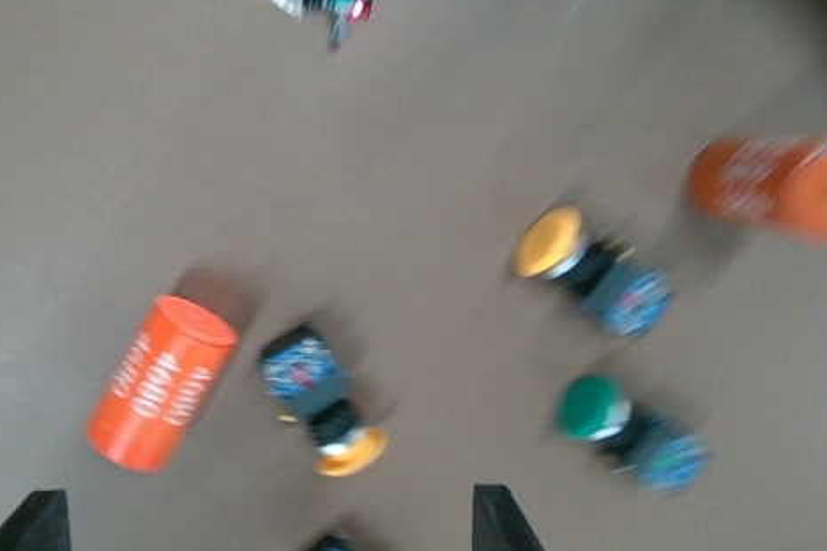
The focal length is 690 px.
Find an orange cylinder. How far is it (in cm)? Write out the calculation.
Pixel: (165, 377)
Opposite edges: (116, 461), (204, 308)
Span in the image = √((204 − 116)² + (461 − 308)²) = 177 px
Real span ≈ 8.8 cm
Depth = focal length × real span / span in the image = 690 × 8.8 / 177 = 34.3 cm
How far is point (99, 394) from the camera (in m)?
0.384
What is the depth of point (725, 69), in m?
0.373
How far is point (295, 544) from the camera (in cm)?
40.8
